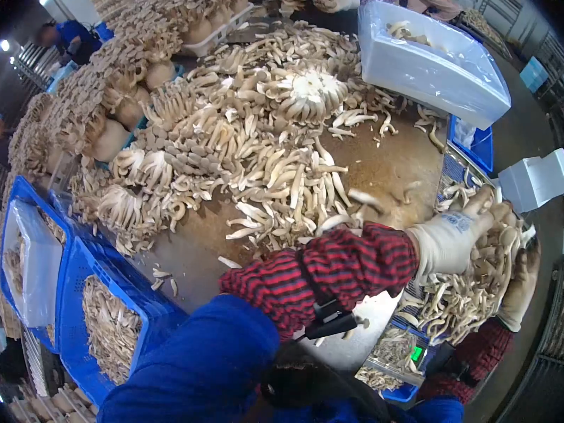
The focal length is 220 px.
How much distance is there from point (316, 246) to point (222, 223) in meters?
0.315

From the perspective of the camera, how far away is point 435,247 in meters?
0.190

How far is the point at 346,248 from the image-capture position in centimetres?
22.5

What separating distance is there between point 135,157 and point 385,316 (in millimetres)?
726

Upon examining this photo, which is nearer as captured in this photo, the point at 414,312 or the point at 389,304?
the point at 389,304

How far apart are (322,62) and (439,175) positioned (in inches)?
18.79

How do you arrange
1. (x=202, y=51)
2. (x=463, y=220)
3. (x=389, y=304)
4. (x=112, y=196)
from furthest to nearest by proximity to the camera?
1. (x=202, y=51)
2. (x=112, y=196)
3. (x=389, y=304)
4. (x=463, y=220)

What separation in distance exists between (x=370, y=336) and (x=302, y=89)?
58.4 cm

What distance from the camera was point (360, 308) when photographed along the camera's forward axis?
1.401 feet

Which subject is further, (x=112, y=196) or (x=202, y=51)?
(x=202, y=51)

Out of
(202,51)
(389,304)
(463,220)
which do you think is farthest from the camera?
(202,51)

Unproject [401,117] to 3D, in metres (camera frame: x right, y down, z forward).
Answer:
(0.365, -0.291, 0.547)

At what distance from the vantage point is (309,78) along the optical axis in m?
0.441

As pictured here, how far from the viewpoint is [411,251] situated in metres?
0.196

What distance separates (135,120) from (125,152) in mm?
155

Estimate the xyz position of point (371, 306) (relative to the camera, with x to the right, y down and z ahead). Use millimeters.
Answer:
(203, 211, 427)

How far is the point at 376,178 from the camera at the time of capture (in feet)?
1.640

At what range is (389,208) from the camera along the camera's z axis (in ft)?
1.550

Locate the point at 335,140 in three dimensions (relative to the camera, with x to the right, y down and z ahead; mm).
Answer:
(138, -186, 538)

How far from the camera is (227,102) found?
458 millimetres

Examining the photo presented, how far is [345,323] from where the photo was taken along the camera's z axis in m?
0.248

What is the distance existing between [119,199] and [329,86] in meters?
0.621

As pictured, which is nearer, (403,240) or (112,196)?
(403,240)
